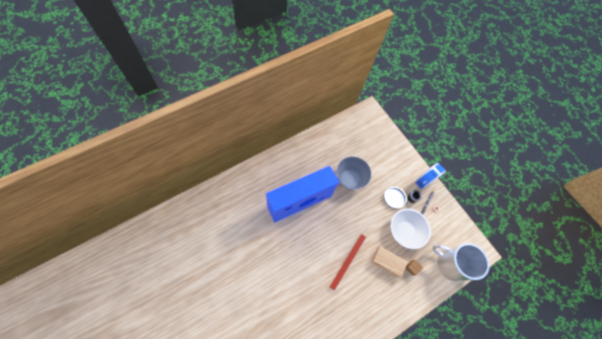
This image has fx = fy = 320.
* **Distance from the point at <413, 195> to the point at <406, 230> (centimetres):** 11
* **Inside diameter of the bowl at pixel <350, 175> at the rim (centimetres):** 10
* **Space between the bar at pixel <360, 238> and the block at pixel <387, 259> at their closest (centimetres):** 4
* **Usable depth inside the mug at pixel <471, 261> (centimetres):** 8
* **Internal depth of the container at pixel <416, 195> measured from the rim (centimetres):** 2
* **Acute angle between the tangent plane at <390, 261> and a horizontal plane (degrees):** 0
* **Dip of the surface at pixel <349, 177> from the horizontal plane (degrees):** 0
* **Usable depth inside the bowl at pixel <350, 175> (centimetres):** 5
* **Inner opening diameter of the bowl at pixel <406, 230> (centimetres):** 10
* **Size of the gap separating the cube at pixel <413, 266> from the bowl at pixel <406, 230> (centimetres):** 3
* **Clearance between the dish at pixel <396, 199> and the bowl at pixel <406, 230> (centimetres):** 2
